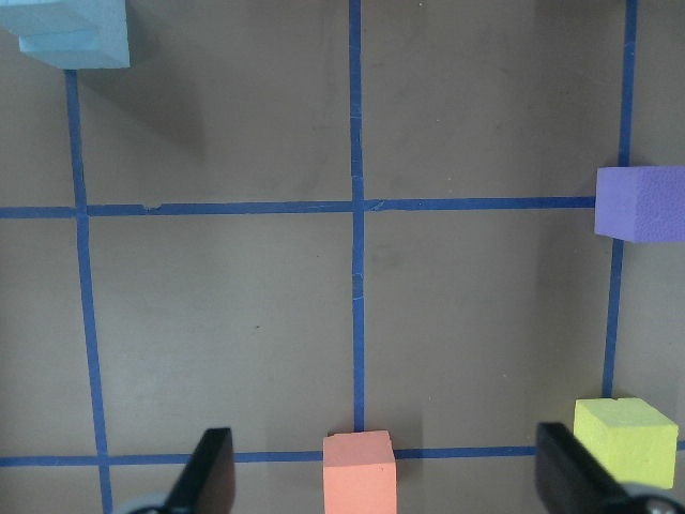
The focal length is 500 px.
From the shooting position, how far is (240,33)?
0.420 metres

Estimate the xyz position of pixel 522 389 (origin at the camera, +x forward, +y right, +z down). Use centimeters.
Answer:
(47.2, 16.9, 12.5)

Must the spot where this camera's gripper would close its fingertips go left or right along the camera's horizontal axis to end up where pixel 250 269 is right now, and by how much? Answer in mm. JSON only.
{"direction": "left", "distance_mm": 96}

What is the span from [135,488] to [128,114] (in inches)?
13.82

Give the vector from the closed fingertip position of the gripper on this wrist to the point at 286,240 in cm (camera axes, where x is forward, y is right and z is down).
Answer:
(28.6, -6.4, -7.3)

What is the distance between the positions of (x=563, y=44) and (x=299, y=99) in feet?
0.759

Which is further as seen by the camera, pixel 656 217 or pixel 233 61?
pixel 233 61

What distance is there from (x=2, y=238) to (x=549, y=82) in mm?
500

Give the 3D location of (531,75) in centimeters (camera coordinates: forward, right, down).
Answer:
(42.9, 16.1, -15.7)

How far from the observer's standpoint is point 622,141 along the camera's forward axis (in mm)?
439

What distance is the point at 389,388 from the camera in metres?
0.469

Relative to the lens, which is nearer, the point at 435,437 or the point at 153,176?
the point at 153,176

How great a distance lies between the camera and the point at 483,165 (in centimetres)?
44.0

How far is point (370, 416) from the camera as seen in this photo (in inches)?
18.60

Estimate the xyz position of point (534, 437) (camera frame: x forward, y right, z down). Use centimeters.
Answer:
(47.9, 18.3, 17.4)

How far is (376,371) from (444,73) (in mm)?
273

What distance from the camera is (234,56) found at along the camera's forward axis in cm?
42.3

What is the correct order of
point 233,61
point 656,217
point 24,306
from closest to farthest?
point 656,217
point 233,61
point 24,306

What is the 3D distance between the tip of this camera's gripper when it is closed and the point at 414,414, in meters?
0.331

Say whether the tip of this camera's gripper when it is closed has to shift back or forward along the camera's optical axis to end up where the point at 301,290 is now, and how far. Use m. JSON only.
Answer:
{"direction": "forward", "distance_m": 0.293}

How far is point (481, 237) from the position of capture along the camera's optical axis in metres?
0.449

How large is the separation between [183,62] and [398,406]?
1.191ft

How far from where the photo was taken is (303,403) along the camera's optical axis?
0.470m

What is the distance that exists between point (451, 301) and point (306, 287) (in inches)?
5.24

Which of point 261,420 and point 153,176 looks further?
point 261,420

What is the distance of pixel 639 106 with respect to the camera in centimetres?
43.4

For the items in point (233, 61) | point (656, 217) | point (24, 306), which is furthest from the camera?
point (24, 306)
